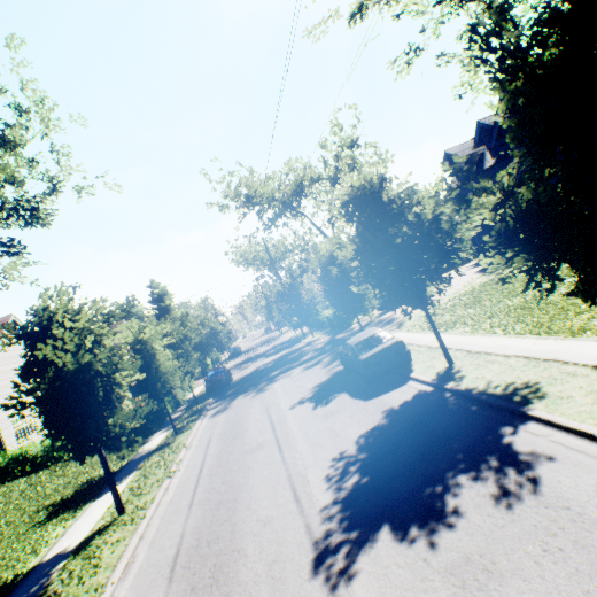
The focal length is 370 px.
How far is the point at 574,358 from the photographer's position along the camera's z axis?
900 centimetres

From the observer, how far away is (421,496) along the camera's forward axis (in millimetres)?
6479

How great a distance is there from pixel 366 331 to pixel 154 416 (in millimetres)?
15215

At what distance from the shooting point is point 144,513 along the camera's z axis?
10.4m

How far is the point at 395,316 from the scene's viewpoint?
2752cm

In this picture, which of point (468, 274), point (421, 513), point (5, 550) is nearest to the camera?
point (421, 513)

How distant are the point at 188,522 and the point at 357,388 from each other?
291 inches

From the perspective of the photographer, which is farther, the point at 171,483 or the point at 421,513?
the point at 171,483

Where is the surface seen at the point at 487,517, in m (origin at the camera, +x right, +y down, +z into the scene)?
(2.61, 3.03, 5.48)

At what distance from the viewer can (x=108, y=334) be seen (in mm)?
11658

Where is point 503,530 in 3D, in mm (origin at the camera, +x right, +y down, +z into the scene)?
(2648, 3009, 5140)

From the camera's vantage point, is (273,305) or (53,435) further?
(273,305)

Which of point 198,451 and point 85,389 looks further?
point 198,451

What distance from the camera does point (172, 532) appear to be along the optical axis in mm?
8878

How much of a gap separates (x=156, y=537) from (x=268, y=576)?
430cm

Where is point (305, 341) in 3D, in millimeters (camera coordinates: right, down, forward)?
(660, 4266, 37484)

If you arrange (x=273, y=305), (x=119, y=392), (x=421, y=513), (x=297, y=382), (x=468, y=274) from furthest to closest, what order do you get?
(x=273, y=305), (x=468, y=274), (x=297, y=382), (x=119, y=392), (x=421, y=513)

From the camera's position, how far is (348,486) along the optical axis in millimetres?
7716

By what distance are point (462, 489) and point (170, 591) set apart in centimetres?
534

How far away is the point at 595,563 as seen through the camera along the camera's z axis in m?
4.27

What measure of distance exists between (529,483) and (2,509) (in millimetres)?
20499

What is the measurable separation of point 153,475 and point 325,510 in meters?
9.02

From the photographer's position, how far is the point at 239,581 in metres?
6.21
